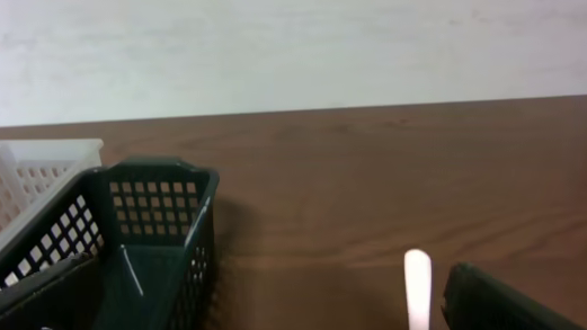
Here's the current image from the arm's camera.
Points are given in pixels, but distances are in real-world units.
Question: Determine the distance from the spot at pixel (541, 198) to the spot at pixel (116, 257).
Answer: ~43.8 cm.

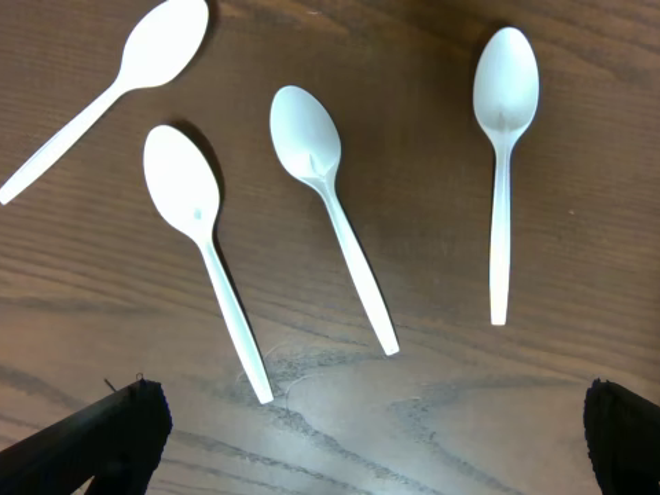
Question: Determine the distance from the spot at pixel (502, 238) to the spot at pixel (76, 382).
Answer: ~26.6 cm.

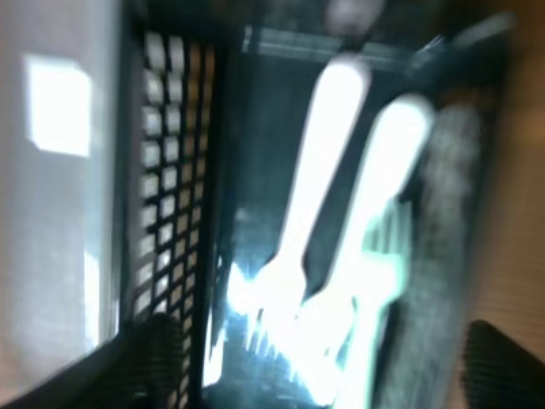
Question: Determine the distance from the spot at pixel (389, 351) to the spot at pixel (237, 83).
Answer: ~17.0 cm.

